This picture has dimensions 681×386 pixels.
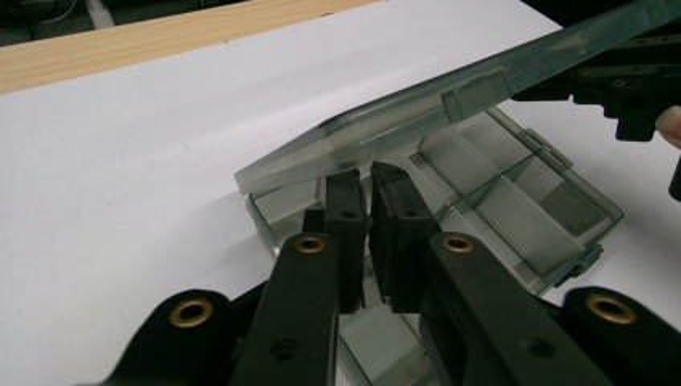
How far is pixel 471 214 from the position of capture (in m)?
0.252

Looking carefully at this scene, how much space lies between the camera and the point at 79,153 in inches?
9.47

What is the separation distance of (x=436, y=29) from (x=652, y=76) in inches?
9.72

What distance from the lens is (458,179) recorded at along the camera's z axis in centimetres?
25.1

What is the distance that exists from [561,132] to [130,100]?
1.233 feet

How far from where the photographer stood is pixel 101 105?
0.881ft

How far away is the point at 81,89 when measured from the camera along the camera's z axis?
0.275 m

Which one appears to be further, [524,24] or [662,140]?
[524,24]

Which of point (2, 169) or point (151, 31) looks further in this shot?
point (151, 31)

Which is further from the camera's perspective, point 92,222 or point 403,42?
point 403,42

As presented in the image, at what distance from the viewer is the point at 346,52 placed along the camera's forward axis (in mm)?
349

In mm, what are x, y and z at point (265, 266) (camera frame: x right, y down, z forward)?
(-46, 44, 212)

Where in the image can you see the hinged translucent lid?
[418,121]

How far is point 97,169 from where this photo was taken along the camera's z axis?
0.235 meters

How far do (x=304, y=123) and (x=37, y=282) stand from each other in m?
0.198

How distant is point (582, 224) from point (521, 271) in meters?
0.052

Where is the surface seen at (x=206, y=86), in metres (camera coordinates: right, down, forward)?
(-0.114, -0.091, 0.295)

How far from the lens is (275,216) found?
0.223 m
